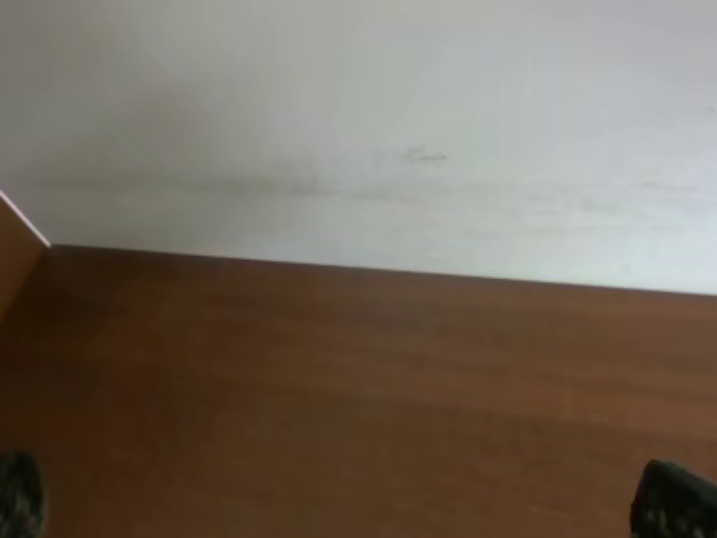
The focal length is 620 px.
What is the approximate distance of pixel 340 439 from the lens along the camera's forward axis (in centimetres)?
58.6

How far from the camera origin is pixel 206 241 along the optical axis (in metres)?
0.74

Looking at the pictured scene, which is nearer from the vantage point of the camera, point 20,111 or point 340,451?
point 340,451

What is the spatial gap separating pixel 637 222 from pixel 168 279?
0.52 m

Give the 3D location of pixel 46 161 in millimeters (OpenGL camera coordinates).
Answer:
(-345, 119, -677)

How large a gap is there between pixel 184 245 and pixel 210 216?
0.08m

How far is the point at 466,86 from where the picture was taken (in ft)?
1.56

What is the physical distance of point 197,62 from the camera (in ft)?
1.70

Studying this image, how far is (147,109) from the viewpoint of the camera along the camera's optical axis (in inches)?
22.68

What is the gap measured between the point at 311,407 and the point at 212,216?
0.795 feet

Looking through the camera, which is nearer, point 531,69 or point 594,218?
point 531,69

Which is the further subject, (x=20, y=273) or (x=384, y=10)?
(x=20, y=273)

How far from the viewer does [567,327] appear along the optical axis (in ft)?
2.02

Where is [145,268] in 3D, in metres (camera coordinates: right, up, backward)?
(-0.265, 0.001, -0.768)

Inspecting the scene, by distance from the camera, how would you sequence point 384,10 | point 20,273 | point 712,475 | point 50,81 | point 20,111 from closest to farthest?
point 384,10 → point 712,475 → point 50,81 → point 20,111 → point 20,273

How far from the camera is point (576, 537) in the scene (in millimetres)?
501

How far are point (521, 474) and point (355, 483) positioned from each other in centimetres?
14.6

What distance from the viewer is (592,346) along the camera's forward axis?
23.56 inches

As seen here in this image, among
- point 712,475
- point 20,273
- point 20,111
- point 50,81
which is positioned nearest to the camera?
point 712,475

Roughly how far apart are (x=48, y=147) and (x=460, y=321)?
475 millimetres

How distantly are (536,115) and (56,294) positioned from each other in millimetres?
610

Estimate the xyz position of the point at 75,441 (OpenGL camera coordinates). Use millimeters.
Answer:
(-294, -179, -635)

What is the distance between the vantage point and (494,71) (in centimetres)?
45.9
